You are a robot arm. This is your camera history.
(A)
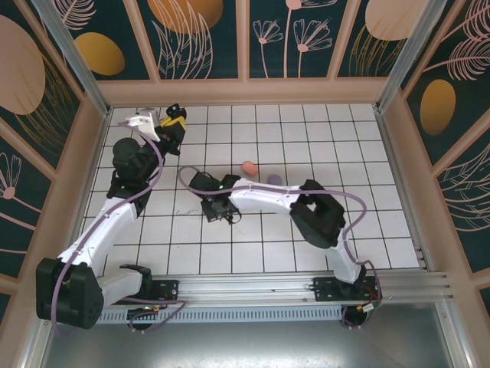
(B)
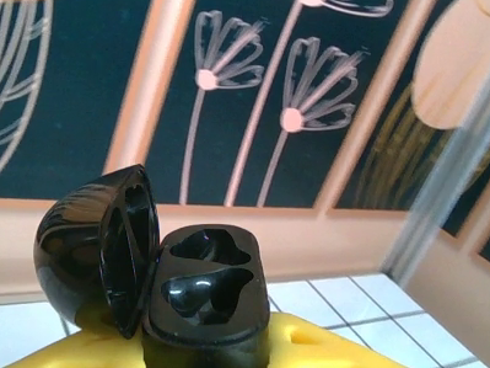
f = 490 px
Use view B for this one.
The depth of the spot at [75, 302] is 7 centimetres.
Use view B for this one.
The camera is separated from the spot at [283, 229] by 75 centimetres.
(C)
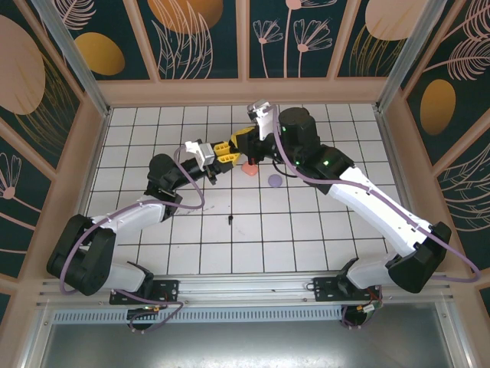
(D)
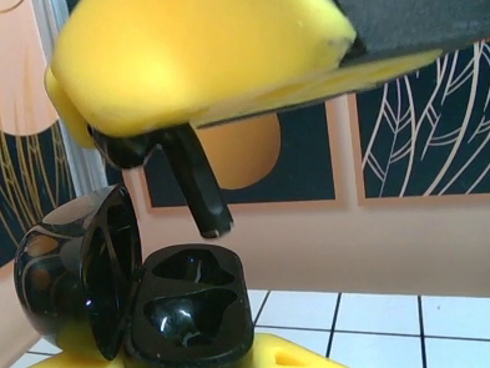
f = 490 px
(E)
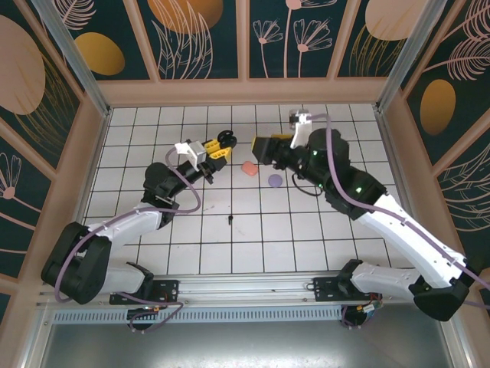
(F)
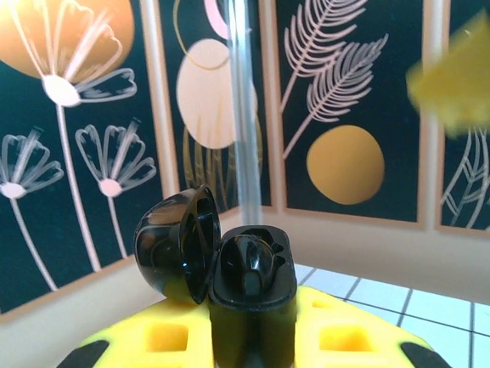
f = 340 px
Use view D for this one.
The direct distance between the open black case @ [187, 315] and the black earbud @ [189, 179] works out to 2 centimetres.
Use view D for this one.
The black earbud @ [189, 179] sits 8 centimetres from the camera.
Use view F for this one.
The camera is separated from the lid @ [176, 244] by 7 centimetres.
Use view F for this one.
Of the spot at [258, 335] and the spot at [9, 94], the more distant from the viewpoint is the spot at [9, 94].
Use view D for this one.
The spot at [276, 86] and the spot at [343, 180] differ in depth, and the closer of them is the spot at [276, 86].
